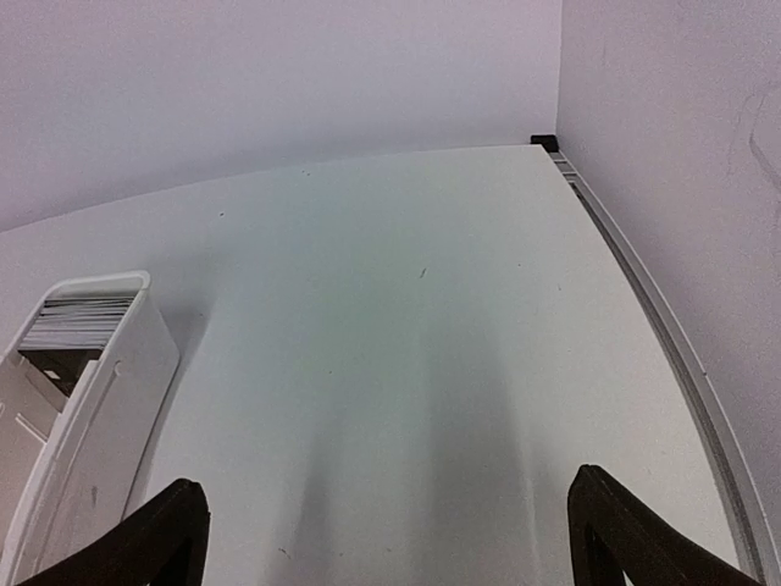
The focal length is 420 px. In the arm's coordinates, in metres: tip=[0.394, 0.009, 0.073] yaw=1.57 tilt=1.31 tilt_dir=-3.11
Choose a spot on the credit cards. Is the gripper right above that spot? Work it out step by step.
Credit cards: at (86, 321)
Going straight down, the gripper lands at: (403, 566)
Error right in the picture ≈ -0.185 m
Error up in the picture ≈ 0.117 m
Picture right, in the arm's axes = (cos(yaw), sin(yaw)) = (cos(1.57), sin(1.57)) = (0.001, 1.000)
Picture up, in the arm's axes = (-sin(yaw), cos(yaw)) = (-1.000, 0.001)
Move = error right × picture right + error up × picture up = -0.185 × (0.001, 1.000) + 0.117 × (-1.000, 0.001) = (-0.117, -0.185) m
New position = tip + move = (0.394, 0.009) + (-0.117, -0.185) = (0.277, -0.176) m
Distance to move = √((-0.117)² + (-0.185)²) = 0.219 m
Lined up (within 0.02 m)? 0.219 ≥ 0.02, so no
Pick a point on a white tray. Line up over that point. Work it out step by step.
White tray: at (117, 391)
Going straight down, the gripper lands at: (403, 566)
Error right in the picture ≈ -0.136 m
Error up in the picture ≈ 0.068 m
Picture right, in the arm's axes = (cos(yaw), sin(yaw)) = (cos(1.57), sin(1.57)) = (0.001, 1.000)
Picture up, in the arm's axes = (-sin(yaw), cos(yaw)) = (-1.000, 0.001)
Move = error right × picture right + error up × picture up = -0.136 × (0.001, 1.000) + 0.068 × (-1.000, 0.001) = (-0.068, -0.136) m
New position = tip + move = (0.394, 0.009) + (-0.068, -0.136) = (0.326, -0.127) m
Distance to move = √((-0.068)² + (-0.136)²) = 0.152 m
Lined up already (within 0.02 m)? 0.152 ≥ 0.02, so no
